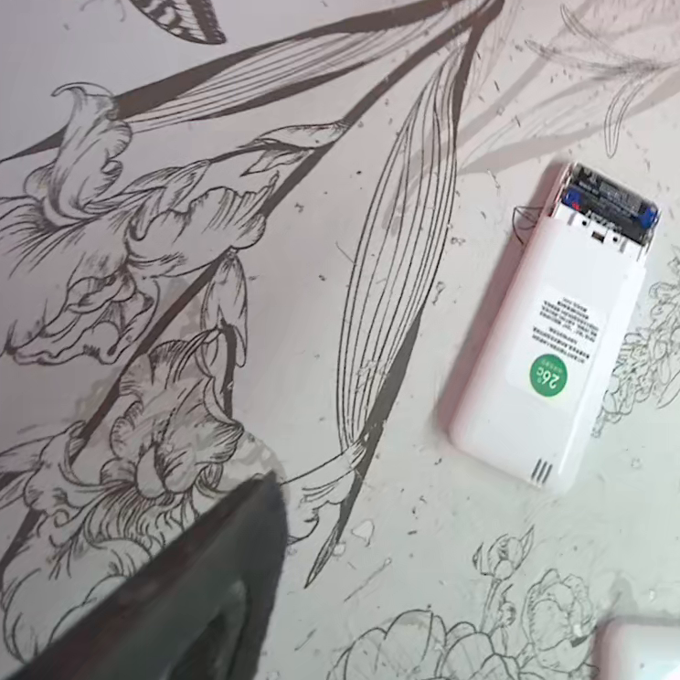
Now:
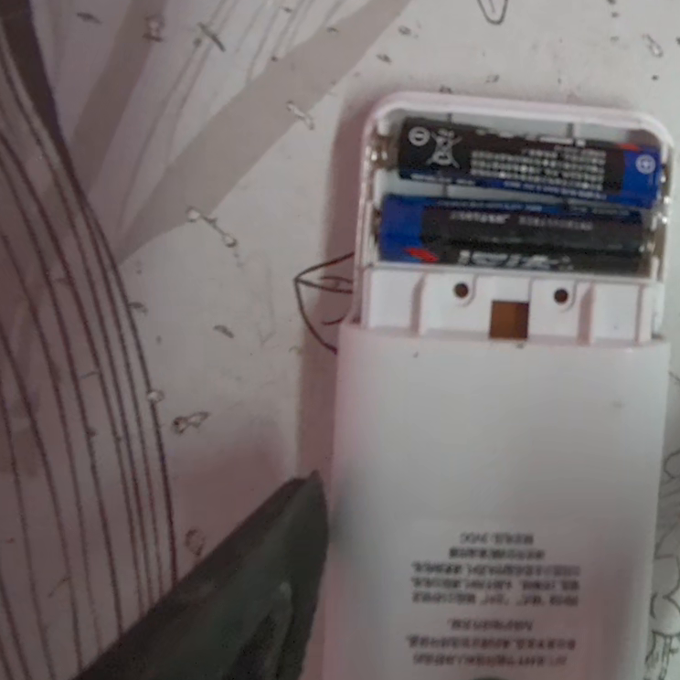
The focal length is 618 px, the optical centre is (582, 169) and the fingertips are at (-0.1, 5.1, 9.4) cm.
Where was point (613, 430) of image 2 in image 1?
[622, 285]
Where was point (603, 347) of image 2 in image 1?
[626, 257]
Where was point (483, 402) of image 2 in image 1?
[583, 257]
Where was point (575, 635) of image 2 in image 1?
[590, 353]
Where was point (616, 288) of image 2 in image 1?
[633, 244]
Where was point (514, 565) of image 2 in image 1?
[577, 317]
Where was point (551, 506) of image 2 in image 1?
[595, 301]
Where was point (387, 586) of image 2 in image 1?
[532, 304]
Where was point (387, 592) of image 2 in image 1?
[531, 307]
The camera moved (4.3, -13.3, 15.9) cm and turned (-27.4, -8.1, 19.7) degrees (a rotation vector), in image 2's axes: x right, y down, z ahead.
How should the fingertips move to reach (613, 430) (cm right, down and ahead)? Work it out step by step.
Match in image 1: (622, 285)
Lens distortion: small
Corrected for the turn = (622, 285) rotated by (27.4, 8.1, -19.7) degrees = (700, -50)
Disparity in y = -50 − 430 = -480 px
Pixels from centre = -50 − 169 = -219 px
Depth = (focal length × move down − pixels from centre × move ahead) ÷ disparity = (618 × (-13.3) − (-219) × 15.9) ÷ (-480) = (-8219.4 − (-3482.1)) ÷ (-480) = -4737.3 ÷ (-480) = 9.9 cm
Right of the camera ≈ 0.5 cm
Down from the camera ≈ 3.9 cm
Offset = (right, down, depth) − fingertips = (0.5, 3.9, 9.9) − (-0.1, 5.1, 9.4) = (0.6, -1.2, 0.5) cm
Between the fingers? maybe
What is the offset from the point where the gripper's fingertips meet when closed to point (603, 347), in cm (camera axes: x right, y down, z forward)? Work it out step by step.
Match in image 1: (626, 257)
Lens distortion: small
Corrected for the turn = (626, 257) rotated by (27.4, 8.1, -19.7) degrees = (696, -82)
Disparity in y = -82 − 347 = -429 px
Pixels from centre = -82 − 169 = -251 px
Depth = (focal length × move down − pixels from centre × move ahead) ÷ disparity = (618 × (-13.3) − (-251) × 15.9) ÷ (-429) = (-8219.4 − (-3990.9)) ÷ (-429) = -4228.5 ÷ (-429) = 9.9 cm
Right of the camera = (x − centre x) × depth ÷ focal length = (603 − 582) × 9.9 ÷ 618 = 0.3 cm
Down from the camera = (y − centre y) × depth ÷ focal length = (347 − 169) × 9.9 ÷ 618 = 2.9 cm
Offset = (right, down, depth) − fingertips = (0.3, 2.9, 9.9) − (-0.1, 5.1, 9.4) = (0.4, -2.2, 0.5) cm
Between the fingers? no
